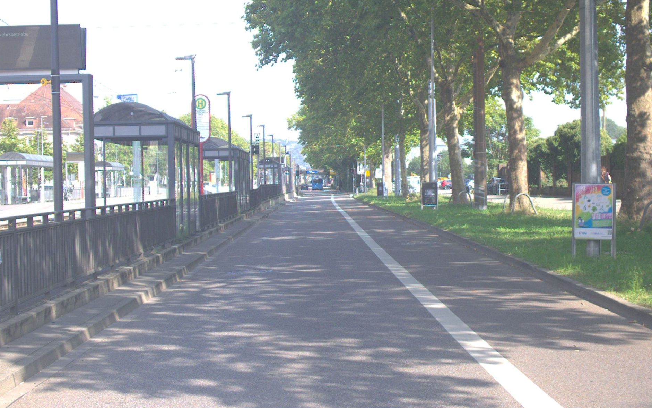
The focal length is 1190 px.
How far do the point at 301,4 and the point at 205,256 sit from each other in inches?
619

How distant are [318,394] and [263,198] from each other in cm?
4643

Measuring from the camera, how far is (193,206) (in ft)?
86.6

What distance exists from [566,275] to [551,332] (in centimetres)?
474

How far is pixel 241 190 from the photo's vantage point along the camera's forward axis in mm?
41799

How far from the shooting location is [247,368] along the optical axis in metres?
9.57

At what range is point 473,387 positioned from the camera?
28.2 ft

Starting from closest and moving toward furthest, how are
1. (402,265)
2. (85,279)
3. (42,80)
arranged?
(85,279)
(42,80)
(402,265)

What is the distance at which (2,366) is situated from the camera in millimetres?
9309

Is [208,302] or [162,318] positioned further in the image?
[208,302]

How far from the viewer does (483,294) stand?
1505 centimetres

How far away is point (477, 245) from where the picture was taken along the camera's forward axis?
24528 mm

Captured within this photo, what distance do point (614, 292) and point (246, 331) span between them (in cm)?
448

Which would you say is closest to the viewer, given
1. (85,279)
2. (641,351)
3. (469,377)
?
(469,377)

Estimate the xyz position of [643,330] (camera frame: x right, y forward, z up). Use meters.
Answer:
(3.07, 11.48, -1.21)

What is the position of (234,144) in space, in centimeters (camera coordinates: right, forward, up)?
(-352, 4551, 226)

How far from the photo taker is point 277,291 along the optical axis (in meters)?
16.5

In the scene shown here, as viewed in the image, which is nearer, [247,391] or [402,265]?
[247,391]

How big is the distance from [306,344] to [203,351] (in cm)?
98

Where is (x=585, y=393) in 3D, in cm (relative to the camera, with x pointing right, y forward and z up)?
(181, 830, -132)

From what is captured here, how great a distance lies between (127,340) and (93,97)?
220 inches

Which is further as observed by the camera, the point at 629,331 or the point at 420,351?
the point at 629,331

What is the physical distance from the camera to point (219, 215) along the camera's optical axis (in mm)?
32702
